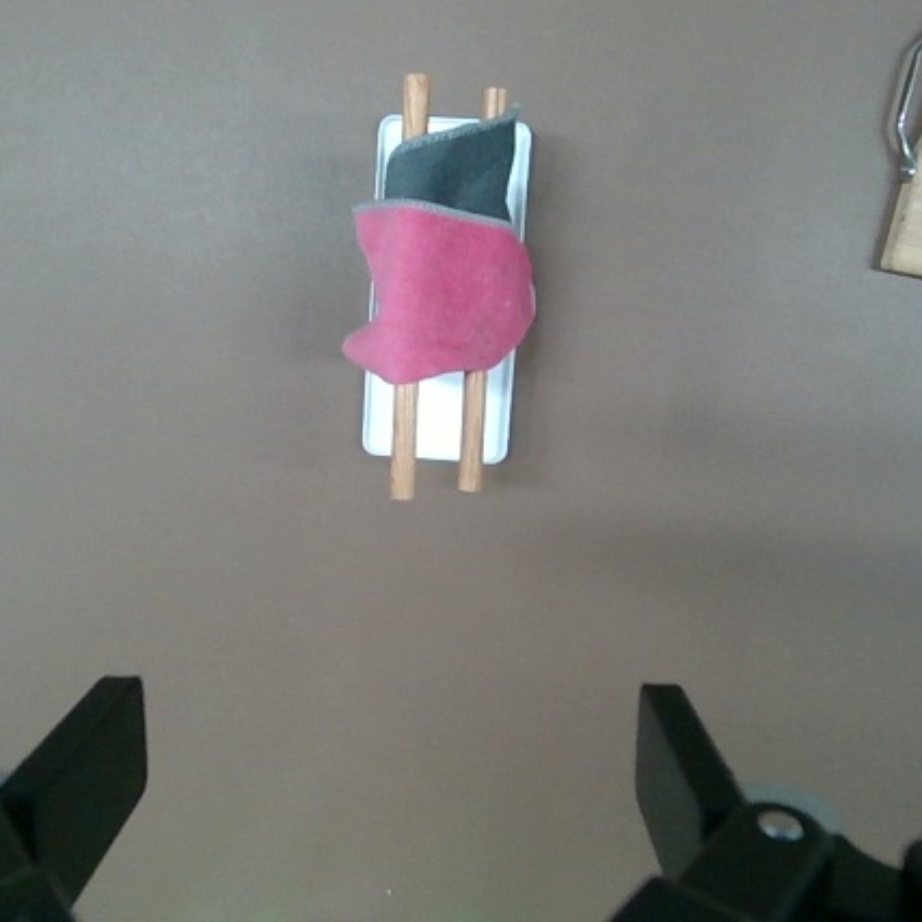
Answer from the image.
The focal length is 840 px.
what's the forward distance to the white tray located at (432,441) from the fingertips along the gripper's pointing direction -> ~43.3cm
